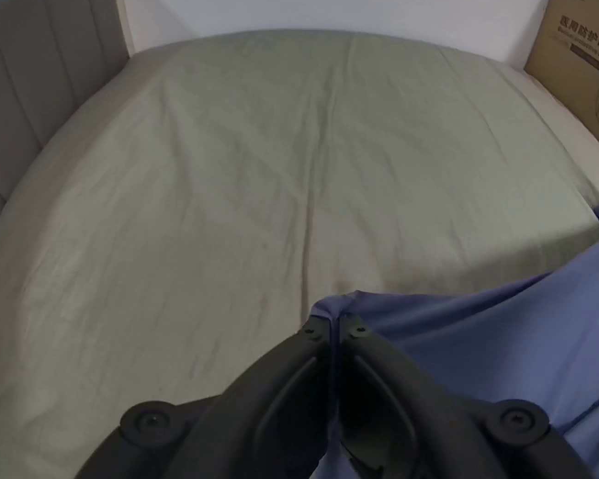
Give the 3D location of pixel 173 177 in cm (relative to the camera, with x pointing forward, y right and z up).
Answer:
(28.1, -14.9, 6.8)

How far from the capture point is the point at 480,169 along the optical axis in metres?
0.28

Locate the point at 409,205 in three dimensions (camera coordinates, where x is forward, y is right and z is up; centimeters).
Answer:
(25.1, 11.3, 3.4)

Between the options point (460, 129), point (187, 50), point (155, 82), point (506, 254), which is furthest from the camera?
point (187, 50)

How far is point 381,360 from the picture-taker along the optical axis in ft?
0.24

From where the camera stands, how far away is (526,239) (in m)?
0.22

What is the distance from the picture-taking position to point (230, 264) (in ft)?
0.73

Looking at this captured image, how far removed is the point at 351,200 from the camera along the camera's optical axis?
0.841ft

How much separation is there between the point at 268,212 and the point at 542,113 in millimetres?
710

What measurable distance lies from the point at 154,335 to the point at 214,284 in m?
0.07

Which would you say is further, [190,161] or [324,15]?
[324,15]

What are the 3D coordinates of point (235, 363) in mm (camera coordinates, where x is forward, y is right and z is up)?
(180, -49, -93)

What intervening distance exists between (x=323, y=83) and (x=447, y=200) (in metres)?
0.30

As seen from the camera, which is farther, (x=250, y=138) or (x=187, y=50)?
(x=187, y=50)

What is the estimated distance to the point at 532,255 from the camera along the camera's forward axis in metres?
0.21

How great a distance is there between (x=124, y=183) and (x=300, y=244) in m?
0.24

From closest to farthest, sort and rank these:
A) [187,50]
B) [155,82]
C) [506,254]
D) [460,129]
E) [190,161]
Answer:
[506,254], [190,161], [460,129], [155,82], [187,50]

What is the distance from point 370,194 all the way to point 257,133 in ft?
0.56

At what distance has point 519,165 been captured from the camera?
28.9cm

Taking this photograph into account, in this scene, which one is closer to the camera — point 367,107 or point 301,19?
point 367,107

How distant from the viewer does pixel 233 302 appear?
0.673 feet

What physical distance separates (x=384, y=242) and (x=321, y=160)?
0.12 m

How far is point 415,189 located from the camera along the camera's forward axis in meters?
0.26
